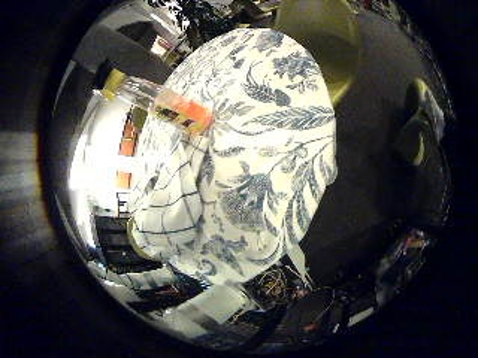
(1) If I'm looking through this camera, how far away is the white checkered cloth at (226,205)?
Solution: 15.6 cm.
